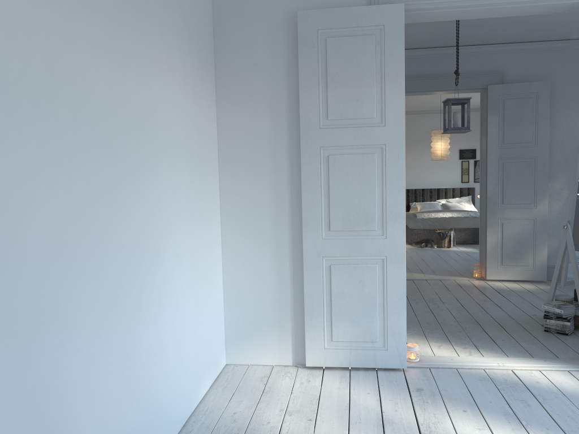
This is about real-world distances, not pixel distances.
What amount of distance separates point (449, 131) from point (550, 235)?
228 centimetres

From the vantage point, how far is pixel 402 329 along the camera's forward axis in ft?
10.8

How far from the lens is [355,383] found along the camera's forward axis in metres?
3.12

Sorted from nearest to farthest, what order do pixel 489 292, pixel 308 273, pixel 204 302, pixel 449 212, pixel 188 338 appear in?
pixel 188 338 → pixel 204 302 → pixel 308 273 → pixel 489 292 → pixel 449 212

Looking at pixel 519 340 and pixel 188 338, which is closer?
pixel 188 338

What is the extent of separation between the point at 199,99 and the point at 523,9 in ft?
6.95

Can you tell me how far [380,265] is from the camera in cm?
327

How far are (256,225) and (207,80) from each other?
996mm

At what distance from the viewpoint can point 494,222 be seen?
6041 millimetres

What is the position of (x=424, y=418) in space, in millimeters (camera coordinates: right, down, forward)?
(716, 1017, 2651)

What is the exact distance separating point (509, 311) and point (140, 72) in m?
4.01

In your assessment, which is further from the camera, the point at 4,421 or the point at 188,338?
the point at 188,338

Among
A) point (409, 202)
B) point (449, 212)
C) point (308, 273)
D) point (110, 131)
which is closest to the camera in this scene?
point (110, 131)

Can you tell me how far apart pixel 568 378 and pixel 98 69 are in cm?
314

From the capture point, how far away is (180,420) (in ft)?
8.53

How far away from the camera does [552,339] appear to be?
153 inches

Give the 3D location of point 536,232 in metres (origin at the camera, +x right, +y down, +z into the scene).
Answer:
(2.92, 0.07, 5.93)

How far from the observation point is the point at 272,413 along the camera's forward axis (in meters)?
2.74

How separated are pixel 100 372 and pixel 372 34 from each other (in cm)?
250

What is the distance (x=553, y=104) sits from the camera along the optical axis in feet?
19.4

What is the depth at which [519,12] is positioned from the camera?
3.23m

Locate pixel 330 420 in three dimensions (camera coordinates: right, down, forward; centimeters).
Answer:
(22, 103, 266)

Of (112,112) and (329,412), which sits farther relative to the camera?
(329,412)
